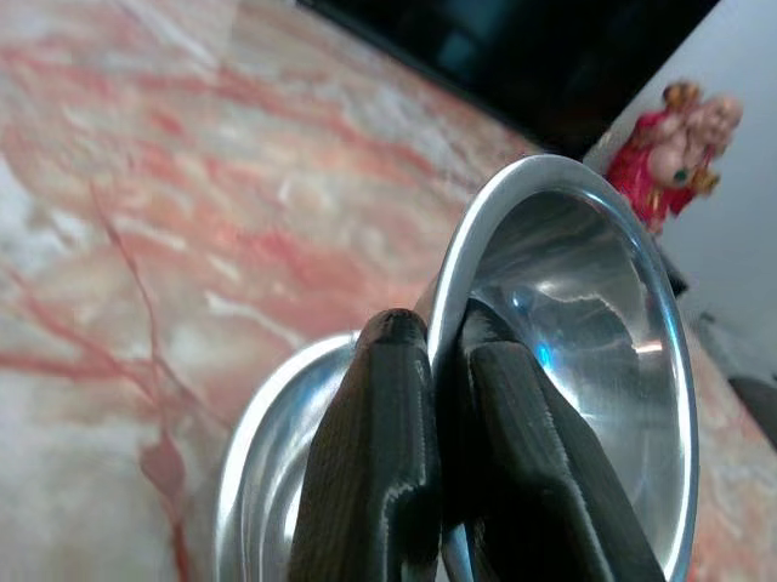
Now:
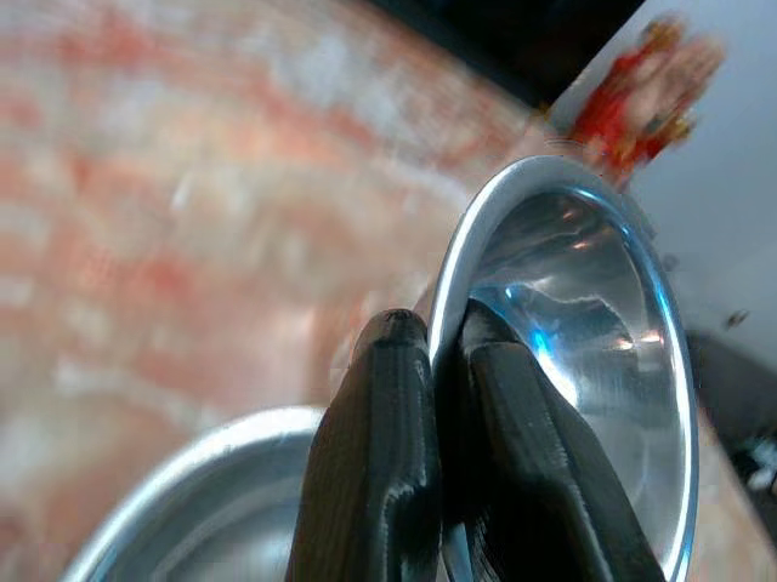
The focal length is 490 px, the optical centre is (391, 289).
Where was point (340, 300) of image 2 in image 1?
[414, 281]
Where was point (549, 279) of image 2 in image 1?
moved
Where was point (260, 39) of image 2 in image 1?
[332, 86]
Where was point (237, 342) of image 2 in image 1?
[336, 299]
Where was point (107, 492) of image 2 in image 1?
[251, 386]
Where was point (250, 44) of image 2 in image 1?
[325, 89]
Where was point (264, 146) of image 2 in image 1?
[343, 162]
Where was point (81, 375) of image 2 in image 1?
[225, 303]
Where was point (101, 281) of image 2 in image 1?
[233, 242]
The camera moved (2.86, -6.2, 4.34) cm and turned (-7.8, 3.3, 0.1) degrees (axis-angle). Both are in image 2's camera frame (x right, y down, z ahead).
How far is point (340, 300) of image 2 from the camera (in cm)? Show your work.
In image 1: (414, 281)
Lens distortion: small
Without the rotation = (414, 281) rotated by (7.8, -3.3, -0.1) degrees = (386, 214)
Parallax in y = 214 - 300 = -86 px
Pixels from centre = 214 - 289 = -75 px
Depth = (focal length * move down - pixels from centre * move ahead) / parallax = (490 * (-6.2) - (-75) * 4.34) / (-86) = (-3038 - (-325.5)) / (-86) = -2712.5 / (-86) = 31.5 cm
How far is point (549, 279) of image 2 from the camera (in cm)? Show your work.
In image 1: it moved, so can't triangulate
Depth: about 16.3 cm
